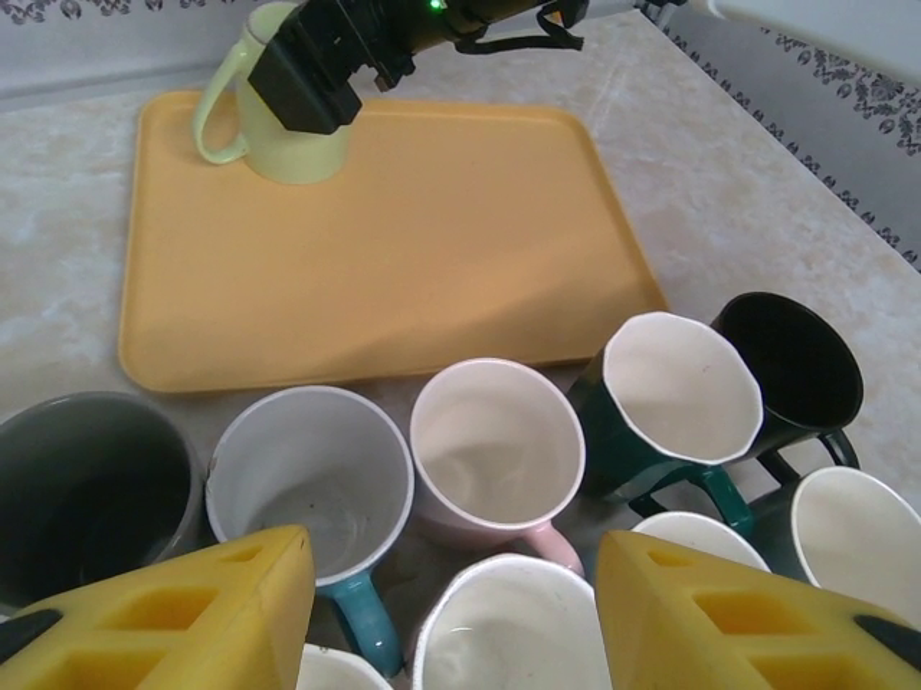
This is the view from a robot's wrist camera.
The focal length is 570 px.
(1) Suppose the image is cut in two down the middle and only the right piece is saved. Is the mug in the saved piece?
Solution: no
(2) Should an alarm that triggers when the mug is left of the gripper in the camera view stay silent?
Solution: no
